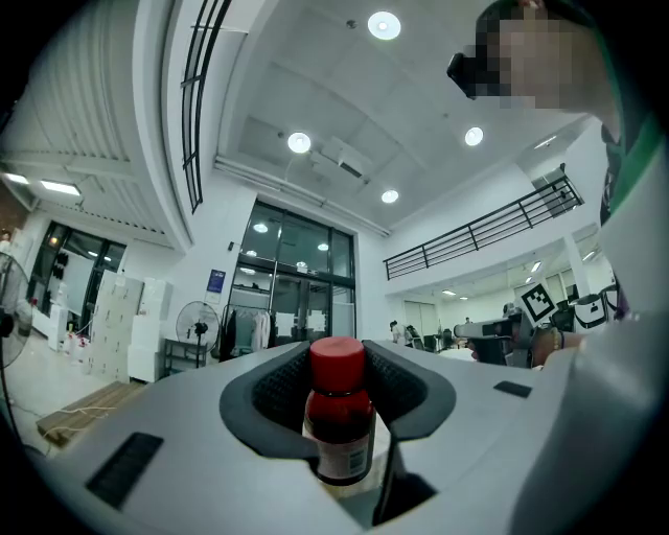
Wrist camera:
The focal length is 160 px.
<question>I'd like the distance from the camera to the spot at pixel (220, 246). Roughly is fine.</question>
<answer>About 119 inches.</answer>
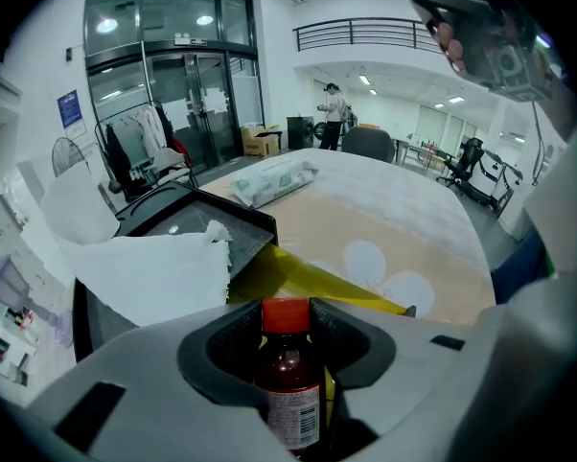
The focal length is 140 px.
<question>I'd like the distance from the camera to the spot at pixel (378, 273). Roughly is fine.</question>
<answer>About 7 inches.</answer>
